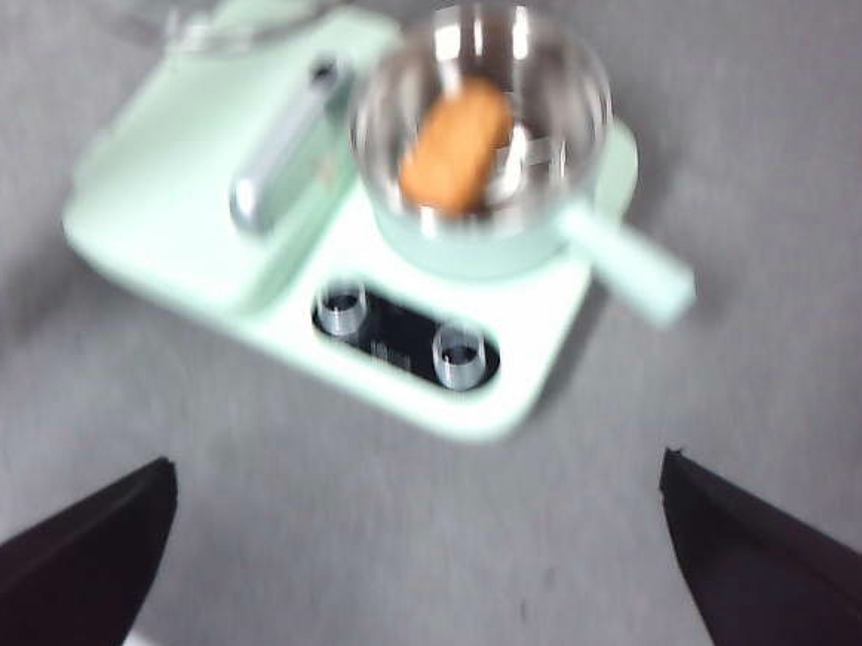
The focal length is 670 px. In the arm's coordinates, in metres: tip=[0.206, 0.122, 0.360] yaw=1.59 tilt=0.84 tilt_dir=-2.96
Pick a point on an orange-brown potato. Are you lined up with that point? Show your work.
Orange-brown potato: pixel (444, 171)
Going straight down, the gripper lands at: (508, 599)
Gap right in the image ≈ -0.018 m
Gap up in the image ≈ 0.220 m
Image right, in the arm's axes = (cos(yaw), sin(yaw)) = (cos(1.59), sin(1.59)) = (-0.019, 1.000)
Image up, in the arm's axes = (-sin(yaw), cos(yaw)) = (-1.000, -0.019)
Move = gap right × image right + gap up × image up = -0.018 × (-0.019, 1.000) + 0.220 × (-1.000, -0.019) = (-0.220, -0.022) m
Target = tip + move = (0.206, 0.122) + (-0.220, -0.022) = (-0.014, 0.100) m
Distance to move = √((-0.220)² + (-0.022)²) = 0.221 m
Lined up (within 0.02 m)? 0.221 ≥ 0.02, so no
